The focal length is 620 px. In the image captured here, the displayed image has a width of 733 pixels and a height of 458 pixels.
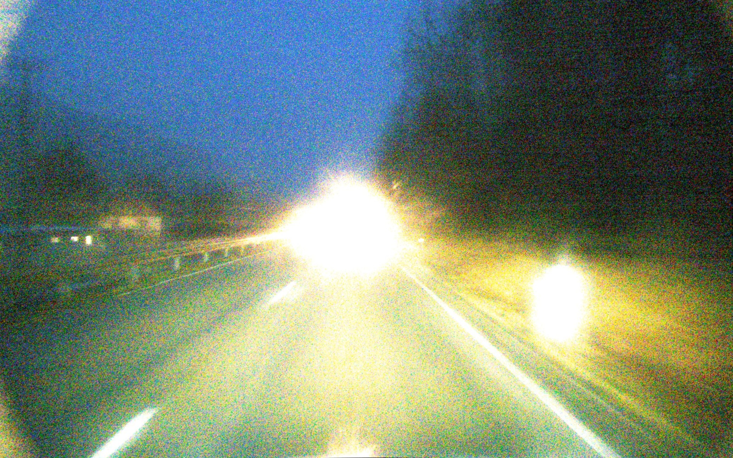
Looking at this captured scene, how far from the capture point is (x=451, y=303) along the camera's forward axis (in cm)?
1262

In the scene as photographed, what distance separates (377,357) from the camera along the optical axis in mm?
7182

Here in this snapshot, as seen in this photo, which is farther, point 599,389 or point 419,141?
point 419,141

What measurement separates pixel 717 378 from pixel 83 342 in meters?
7.22

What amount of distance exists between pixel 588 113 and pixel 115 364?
1480 cm

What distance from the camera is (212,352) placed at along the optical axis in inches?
293

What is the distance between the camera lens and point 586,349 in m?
7.45

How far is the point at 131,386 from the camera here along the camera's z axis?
5.73 meters

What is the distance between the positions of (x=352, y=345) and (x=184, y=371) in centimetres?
224

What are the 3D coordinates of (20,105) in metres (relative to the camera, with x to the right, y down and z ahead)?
(-11.45, -3.73, 20.07)

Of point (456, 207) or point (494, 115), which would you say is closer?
point (494, 115)

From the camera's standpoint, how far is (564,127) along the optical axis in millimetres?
19564

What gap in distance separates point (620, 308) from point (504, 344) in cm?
195

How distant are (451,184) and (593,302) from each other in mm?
34921

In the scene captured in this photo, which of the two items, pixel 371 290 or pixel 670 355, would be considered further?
pixel 371 290

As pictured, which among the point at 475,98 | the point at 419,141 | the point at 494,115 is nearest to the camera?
the point at 494,115

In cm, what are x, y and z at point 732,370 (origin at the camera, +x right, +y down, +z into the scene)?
(337, 130, 577)

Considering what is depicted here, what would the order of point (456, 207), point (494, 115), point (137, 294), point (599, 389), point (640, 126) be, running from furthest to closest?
point (456, 207), point (494, 115), point (640, 126), point (137, 294), point (599, 389)

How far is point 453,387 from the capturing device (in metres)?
6.04

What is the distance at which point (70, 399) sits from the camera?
5.52 meters

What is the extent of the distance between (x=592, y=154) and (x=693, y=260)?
11.4 meters

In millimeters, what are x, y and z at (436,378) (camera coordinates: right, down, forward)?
(660, 1492, 6312)

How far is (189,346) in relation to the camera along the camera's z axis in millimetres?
7810
